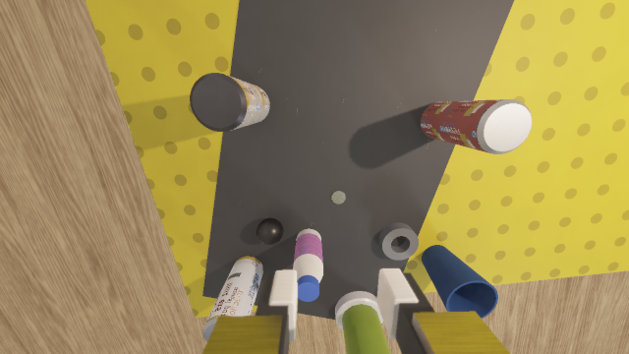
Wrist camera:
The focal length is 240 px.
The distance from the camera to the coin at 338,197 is 0.386 metres.
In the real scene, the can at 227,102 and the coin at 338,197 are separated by 0.231 metres, point to point.
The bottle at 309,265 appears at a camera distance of 0.317 metres.
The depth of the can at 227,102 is 0.216 metres.
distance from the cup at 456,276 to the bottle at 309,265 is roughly 0.210 metres
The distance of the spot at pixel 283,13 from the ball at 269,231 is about 0.305 metres.
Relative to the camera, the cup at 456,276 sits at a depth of 0.333 metres.
